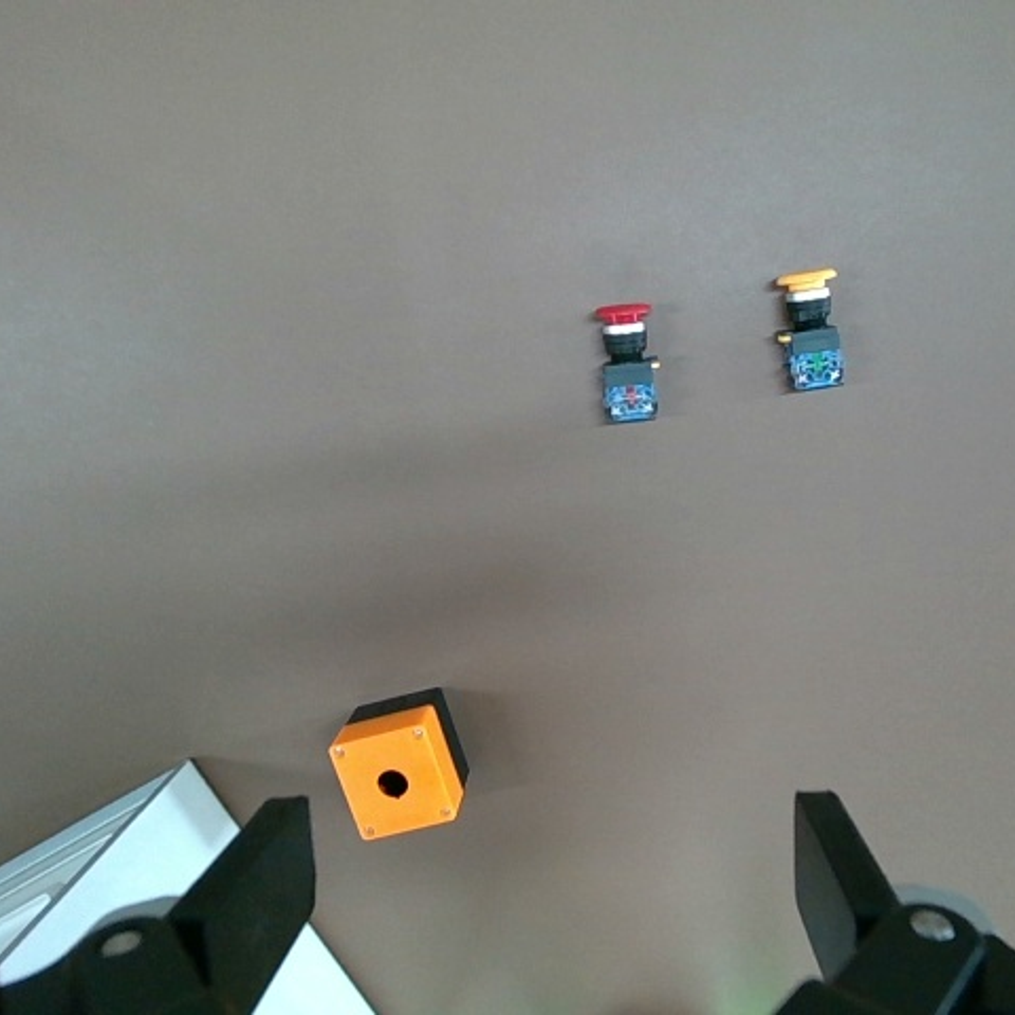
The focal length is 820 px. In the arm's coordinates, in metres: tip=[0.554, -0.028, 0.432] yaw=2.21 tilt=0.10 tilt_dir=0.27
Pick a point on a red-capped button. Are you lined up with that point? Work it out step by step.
Red-capped button: pixel (624, 311)
Spot straight below the gripper: (607, 470)
Error right in the picture ~ 0.014 m
Error up in the picture ~ 0.111 m
Picture right, in the arm's axes = (cos(yaw), sin(yaw)) = (cos(2.21), sin(2.21)) = (-0.597, 0.803)
Picture up, in the arm's axes = (-sin(yaw), cos(yaw)) = (-0.803, -0.597)
Move = error right * picture right + error up * picture up = 0.014 * (-0.597, 0.803) + 0.111 * (-0.803, -0.597) = (-0.097, -0.055) m
Target = tip + move = (0.554, -0.028) + (-0.097, -0.055) = (0.457, -0.083) m
Distance to move = sqrt((-0.097)**2 + (-0.055)**2) = 0.112 m
Lined up (within 0.02 m)? 0.112 >= 0.02, so no
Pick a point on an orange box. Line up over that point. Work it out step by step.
Orange box: pixel (398, 760)
Spot straight below the gripper: (607, 470)
Error right in the picture ~ -0.149 m
Error up in the picture ~ -0.196 m
Picture right, in the arm's axes = (cos(yaw), sin(yaw)) = (cos(2.21), sin(2.21)) = (-0.597, 0.803)
Picture up, in the arm's axes = (-sin(yaw), cos(yaw)) = (-0.803, -0.597)
Move = error right * picture right + error up * picture up = -0.149 * (-0.597, 0.803) + (-0.196) * (-0.803, -0.597) = (0.246, -0.003) m
Target = tip + move = (0.554, -0.028) + (0.246, -0.003) = (0.800, -0.031) m
Distance to move = sqrt(0.246**2 + (-0.003)**2) = 0.246 m
Already lined up (within 0.02 m)? 0.246 >= 0.02, so no
